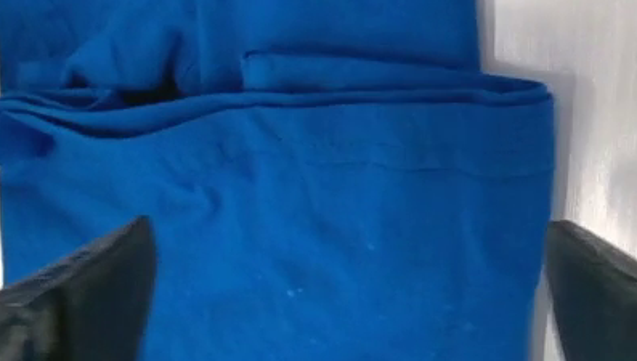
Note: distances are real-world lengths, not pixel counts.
- Euclidean distance the spot at (345, 281) to the spot at (178, 291): 8 cm
- the spot at (435, 254) observed depth: 19 cm
- sensor-to-spot at (483, 255) distance: 18 cm
- the spot at (345, 281) or the spot at (170, 212) farther away: the spot at (170, 212)
- measured depth of the spot at (170, 175): 25 cm
